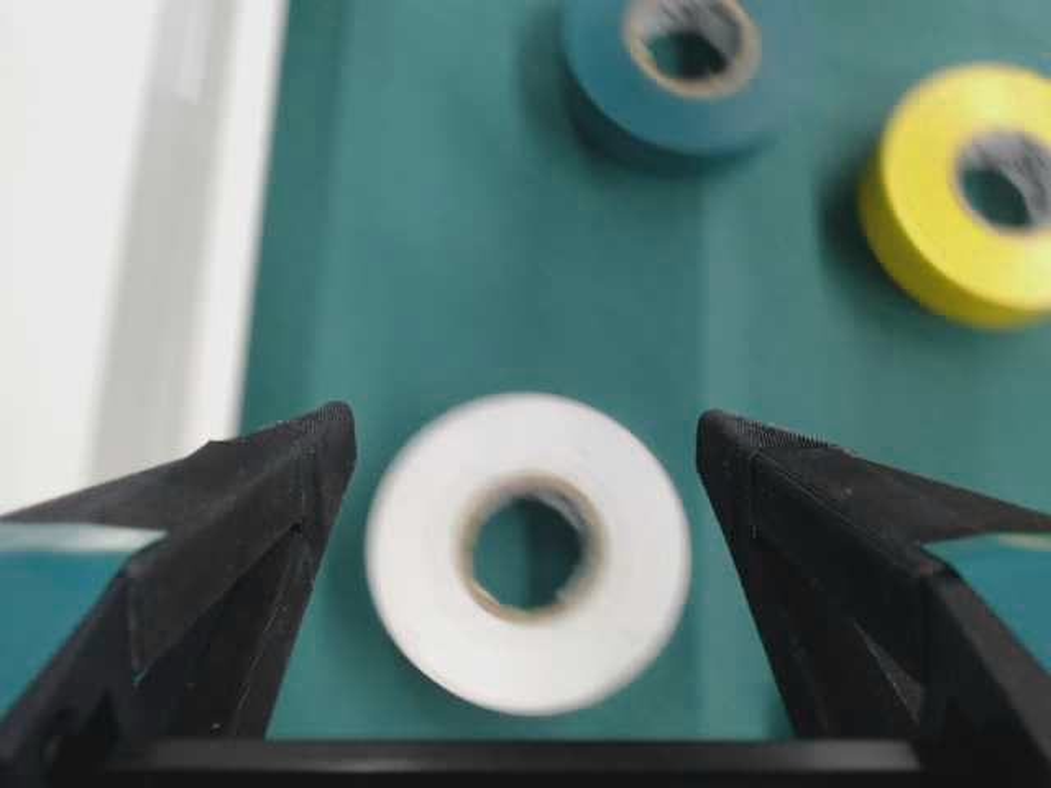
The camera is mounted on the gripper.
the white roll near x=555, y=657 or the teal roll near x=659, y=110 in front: The white roll.
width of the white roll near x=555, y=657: 7.7 cm.
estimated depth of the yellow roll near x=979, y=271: 28.1 cm.
